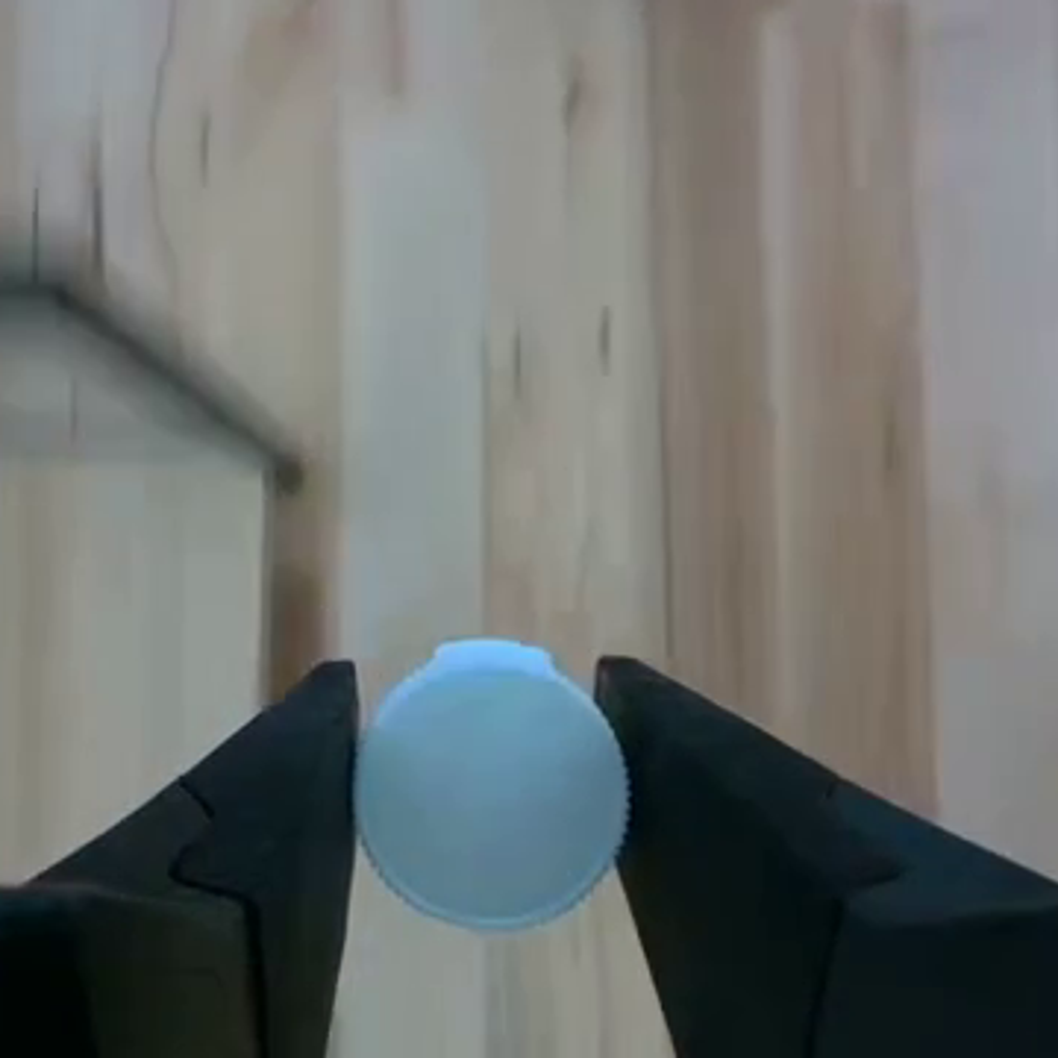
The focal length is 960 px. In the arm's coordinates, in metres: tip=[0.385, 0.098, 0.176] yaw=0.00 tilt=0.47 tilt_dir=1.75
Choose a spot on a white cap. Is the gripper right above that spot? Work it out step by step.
White cap: at (486, 774)
Spot straight below the gripper: (476, 704)
Error right in the image ≈ 0.001 m
Error up in the image ≈ -0.006 m
Image right, in the arm's axes = (cos(yaw), sin(yaw)) = (cos(0.00), sin(0.00)) = (1.000, 0.000)
Image up, in the arm's axes = (-sin(yaw), cos(yaw)) = (0.000, 1.000)
Move = error right × image right + error up × image up = 0.001 × (1.000, 0.000) + (-0.006) × (0.000, 1.000) = (0.001, -0.006) m
Goal = tip + move = (0.385, 0.098) + (0.001, -0.006) = (0.386, 0.092) m
Distance to move = √(0.001² + (-0.006)²) = 0.006 m
Lined up (within 0.02 m)? 0.006 < 0.02, so yes
